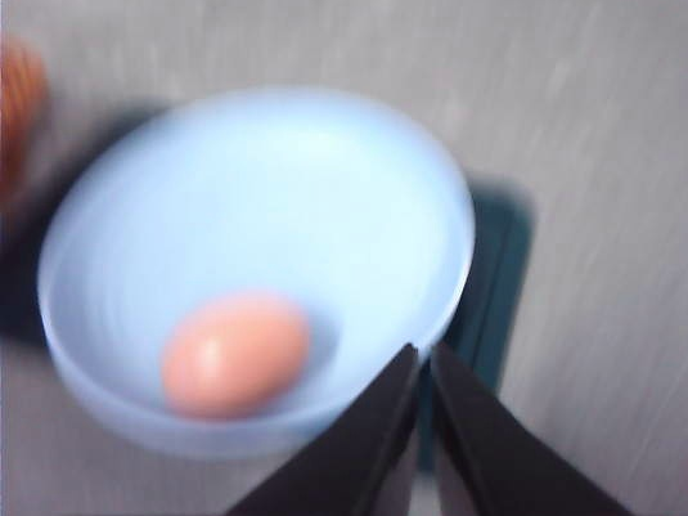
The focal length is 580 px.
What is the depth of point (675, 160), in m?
0.38
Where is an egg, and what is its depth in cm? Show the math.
Pixel: (235, 354)
Endpoints: (163, 355), (306, 355)
Size in pixels = 306 − 163 = 143 px
Real size ≈ 5.6 cm
Depth = focal length × real size / size in pixels = 580 × 5.6 / 143 = 22.7 cm
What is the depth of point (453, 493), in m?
0.09
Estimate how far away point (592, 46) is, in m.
0.47
